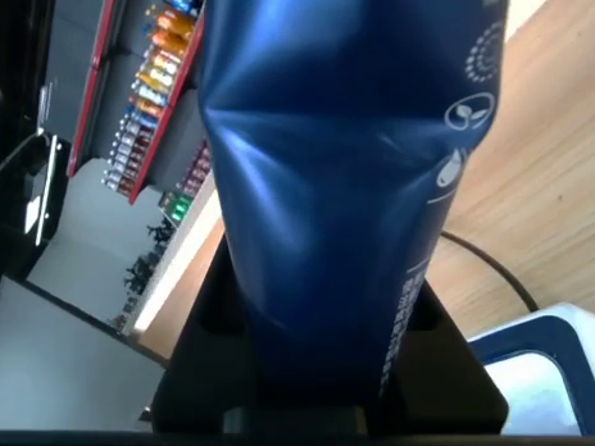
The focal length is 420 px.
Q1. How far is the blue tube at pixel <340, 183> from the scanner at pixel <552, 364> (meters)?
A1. 0.160 meters

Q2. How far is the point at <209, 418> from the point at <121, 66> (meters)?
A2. 2.646 meters

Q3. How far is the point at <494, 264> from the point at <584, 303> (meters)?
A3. 0.065 meters

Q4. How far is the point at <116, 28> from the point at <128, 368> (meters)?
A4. 2.140 meters

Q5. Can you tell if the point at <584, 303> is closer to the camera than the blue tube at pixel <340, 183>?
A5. nope

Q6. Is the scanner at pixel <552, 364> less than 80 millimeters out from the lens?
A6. nope

